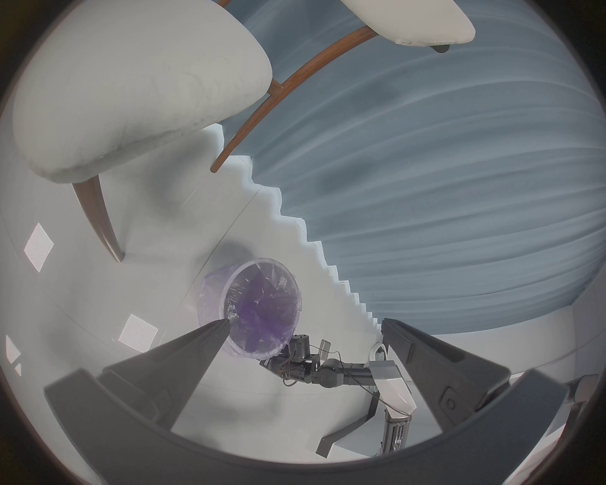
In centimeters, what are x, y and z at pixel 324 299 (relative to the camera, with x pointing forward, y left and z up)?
(96.5, -13.8, -34.2)

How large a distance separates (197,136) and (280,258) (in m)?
0.619

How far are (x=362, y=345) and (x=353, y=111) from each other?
67.43 inches

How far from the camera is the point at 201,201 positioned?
49.1 cm

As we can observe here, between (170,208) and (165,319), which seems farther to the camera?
(170,208)

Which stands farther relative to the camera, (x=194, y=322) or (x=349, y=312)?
(x=349, y=312)

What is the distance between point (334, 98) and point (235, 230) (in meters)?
0.562

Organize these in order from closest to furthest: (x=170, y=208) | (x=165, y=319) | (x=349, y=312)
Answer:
(x=165, y=319) → (x=170, y=208) → (x=349, y=312)

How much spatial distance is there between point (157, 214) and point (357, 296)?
4.768ft

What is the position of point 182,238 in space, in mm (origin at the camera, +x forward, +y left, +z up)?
(431, 364, 13)

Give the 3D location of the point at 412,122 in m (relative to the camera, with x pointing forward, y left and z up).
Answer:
(0.340, -0.313, 0.342)

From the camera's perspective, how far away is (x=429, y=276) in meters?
0.810

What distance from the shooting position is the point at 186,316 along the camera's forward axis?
398 mm

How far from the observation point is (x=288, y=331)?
38.3 centimetres

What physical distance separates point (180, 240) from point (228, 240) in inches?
6.51

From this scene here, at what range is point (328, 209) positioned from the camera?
747 mm

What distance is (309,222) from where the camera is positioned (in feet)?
2.820

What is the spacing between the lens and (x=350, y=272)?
1.019m

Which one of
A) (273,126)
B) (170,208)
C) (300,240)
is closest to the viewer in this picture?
(170,208)

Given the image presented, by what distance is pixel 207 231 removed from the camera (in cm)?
49.9

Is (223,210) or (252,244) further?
(252,244)

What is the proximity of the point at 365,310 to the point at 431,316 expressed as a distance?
626 mm

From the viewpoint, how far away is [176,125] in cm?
9.0
